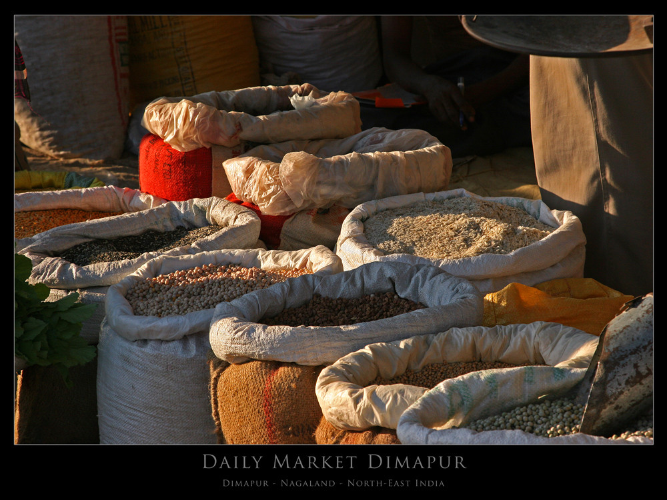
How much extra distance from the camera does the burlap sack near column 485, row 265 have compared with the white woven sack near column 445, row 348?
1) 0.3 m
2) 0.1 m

1)

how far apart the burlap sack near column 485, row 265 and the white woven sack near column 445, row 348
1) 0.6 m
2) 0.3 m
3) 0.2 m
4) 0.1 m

2)

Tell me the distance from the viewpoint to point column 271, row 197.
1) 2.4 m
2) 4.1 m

1)

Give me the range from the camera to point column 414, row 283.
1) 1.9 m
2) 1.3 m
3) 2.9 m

1)

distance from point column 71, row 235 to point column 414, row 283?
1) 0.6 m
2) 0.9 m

2)

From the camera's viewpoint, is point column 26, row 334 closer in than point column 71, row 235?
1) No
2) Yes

2)

